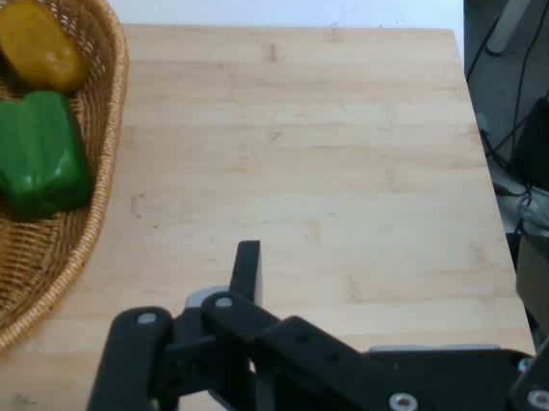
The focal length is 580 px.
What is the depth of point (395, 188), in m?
0.505
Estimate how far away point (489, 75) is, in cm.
142.8
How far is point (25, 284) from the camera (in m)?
0.425
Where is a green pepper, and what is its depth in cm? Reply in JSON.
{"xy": [35, 155], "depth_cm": 41.0}
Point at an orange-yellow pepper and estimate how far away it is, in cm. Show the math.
Pixel: (37, 44)
Edges: (5, 5), (71, 91)
Size in the image = √((71 - 5)² + (91 - 5)²) = 108 px
Actual size ≈ 8.8 cm
Distance from the camera = focal length · actual size / size in the image = 580 · 8.8 / 108 = 47.3 cm
